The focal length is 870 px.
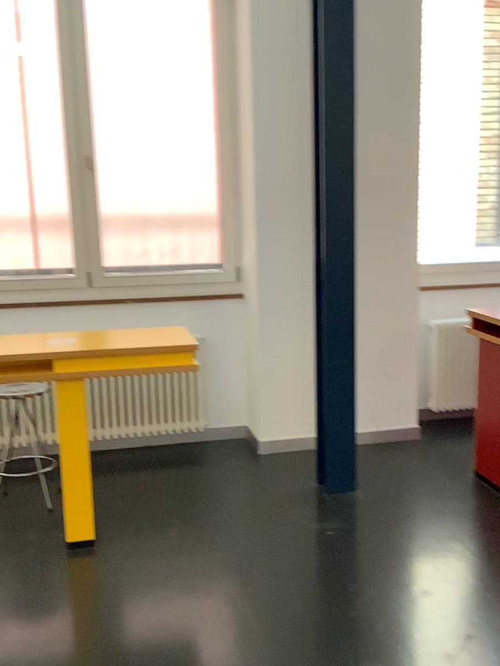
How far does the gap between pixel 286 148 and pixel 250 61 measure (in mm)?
520

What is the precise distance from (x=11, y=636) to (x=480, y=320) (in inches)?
108

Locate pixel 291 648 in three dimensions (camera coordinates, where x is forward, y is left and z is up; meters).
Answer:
(2.93, -0.14, -1.07)

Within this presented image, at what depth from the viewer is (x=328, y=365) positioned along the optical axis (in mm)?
4352

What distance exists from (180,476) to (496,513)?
168 cm

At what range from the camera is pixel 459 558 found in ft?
11.8

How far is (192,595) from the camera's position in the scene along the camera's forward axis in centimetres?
334

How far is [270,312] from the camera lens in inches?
197

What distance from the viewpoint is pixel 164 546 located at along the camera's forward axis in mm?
3808

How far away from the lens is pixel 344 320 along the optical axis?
4290 mm

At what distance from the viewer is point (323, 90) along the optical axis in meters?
4.18

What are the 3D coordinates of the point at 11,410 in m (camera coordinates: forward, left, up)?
(4.34, 1.16, -0.38)

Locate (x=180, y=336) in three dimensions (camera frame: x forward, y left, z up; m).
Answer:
(3.92, 0.31, -0.02)

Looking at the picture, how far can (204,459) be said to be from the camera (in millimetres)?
4980

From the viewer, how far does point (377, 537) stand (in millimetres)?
3823
